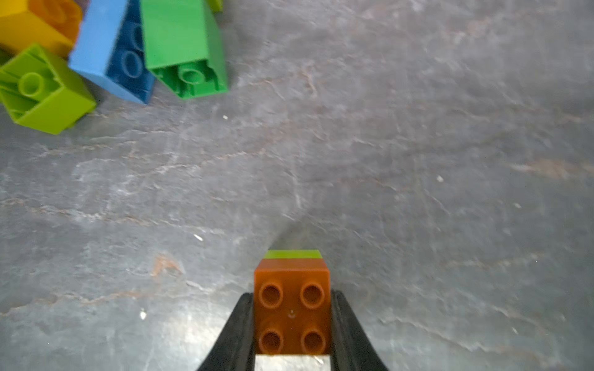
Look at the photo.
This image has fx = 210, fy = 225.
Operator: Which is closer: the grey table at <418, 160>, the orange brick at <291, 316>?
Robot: the orange brick
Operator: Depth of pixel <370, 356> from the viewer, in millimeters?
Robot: 60 millimetres
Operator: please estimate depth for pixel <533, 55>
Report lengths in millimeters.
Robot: 131 millimetres
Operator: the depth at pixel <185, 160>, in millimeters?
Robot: 131 millimetres
